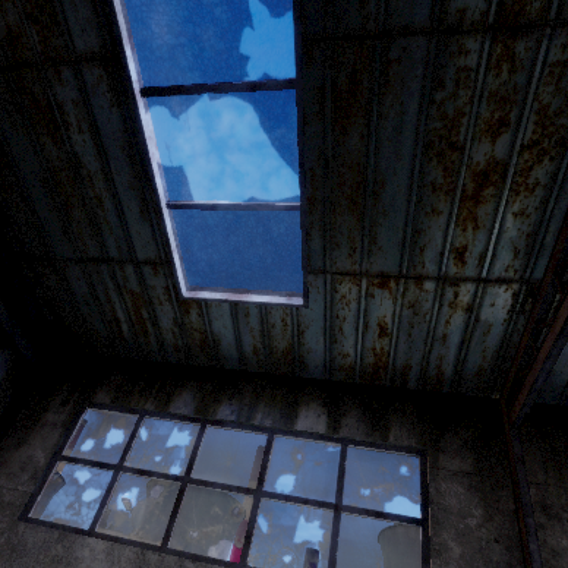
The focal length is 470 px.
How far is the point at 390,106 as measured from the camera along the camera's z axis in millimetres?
5154

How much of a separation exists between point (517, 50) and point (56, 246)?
20.8ft

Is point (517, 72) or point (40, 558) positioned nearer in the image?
point (517, 72)

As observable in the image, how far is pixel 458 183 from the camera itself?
550 cm

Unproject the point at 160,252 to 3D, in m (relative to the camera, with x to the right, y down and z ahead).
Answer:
(-1.84, -0.44, 6.78)

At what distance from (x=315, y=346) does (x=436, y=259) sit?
2.25 m

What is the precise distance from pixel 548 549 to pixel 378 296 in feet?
11.9

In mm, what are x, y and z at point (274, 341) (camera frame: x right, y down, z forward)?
(-181, 951, 7419)

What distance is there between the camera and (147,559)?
18.7 feet

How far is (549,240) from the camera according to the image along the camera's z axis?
5.72 m

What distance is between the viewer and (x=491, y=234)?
19.0 feet

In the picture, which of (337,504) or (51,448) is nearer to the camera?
(337,504)

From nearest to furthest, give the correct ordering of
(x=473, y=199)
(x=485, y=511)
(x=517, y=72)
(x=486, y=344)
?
(x=517, y=72) < (x=473, y=199) < (x=485, y=511) < (x=486, y=344)

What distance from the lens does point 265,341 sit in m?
7.46

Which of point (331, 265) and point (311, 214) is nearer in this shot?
point (311, 214)

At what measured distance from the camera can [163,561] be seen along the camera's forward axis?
223 inches

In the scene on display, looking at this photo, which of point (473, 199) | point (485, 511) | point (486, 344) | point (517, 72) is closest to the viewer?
point (517, 72)

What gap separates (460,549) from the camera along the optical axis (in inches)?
224

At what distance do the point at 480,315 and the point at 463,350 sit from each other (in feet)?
2.17

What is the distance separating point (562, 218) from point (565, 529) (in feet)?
12.2

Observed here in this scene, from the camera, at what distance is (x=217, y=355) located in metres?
7.84

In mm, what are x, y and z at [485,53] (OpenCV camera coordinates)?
(1834, -2109, 4765)

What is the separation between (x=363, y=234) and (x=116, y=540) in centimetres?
525
